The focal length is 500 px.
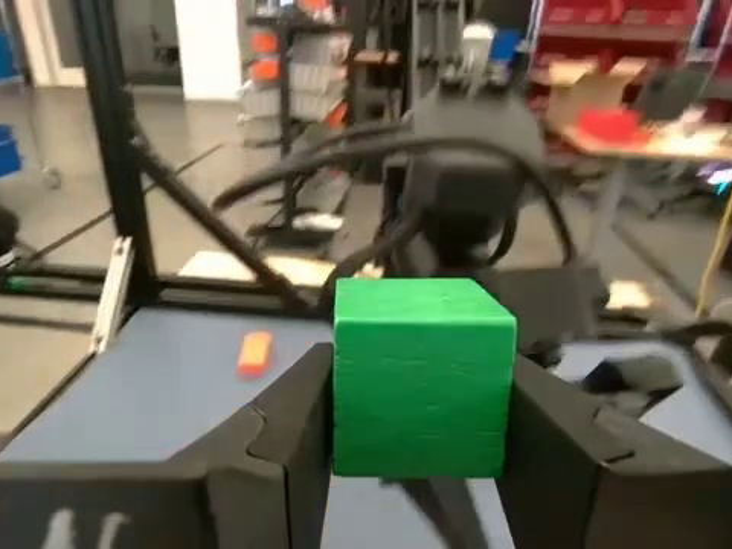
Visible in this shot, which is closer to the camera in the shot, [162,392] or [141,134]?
[162,392]

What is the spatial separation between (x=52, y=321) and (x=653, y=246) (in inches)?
126.01

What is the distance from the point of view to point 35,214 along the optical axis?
2.969 metres

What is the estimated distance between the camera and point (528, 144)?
0.695ft

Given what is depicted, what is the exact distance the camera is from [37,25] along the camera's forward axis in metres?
4.505

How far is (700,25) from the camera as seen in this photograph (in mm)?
3514

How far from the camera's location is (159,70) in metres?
5.249

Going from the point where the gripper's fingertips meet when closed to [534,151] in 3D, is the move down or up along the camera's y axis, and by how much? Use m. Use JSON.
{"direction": "up", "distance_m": 0.071}

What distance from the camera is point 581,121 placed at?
2.310m

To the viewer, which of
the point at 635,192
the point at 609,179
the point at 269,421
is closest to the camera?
the point at 269,421

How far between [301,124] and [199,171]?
1.411 meters

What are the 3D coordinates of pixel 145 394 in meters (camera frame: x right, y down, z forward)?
(-0.232, 0.126, 0.511)

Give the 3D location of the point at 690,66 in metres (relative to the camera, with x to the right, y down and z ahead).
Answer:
(2.356, -1.515, 3.618)

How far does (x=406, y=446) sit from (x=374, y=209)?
3088mm

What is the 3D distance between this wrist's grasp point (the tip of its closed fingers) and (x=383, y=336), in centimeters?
3.0

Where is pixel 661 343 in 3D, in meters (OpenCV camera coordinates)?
(0.369, 0.087, 0.621)

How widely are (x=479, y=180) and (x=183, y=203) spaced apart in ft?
1.538

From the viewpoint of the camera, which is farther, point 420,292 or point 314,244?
point 314,244

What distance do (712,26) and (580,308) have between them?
454.2 cm

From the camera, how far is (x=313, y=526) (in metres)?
0.077

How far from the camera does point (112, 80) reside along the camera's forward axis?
53.5 cm

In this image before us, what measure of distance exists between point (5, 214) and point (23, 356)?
1397 mm

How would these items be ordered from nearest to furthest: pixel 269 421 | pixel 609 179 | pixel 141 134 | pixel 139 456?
1. pixel 269 421
2. pixel 139 456
3. pixel 141 134
4. pixel 609 179

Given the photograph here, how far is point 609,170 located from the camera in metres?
2.519

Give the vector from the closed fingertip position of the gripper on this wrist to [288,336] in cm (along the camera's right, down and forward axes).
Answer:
(-10.4, 5.8, 50.3)

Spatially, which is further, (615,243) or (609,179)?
(615,243)

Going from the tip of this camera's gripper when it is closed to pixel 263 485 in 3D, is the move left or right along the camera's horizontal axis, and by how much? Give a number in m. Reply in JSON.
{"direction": "left", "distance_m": 0.019}
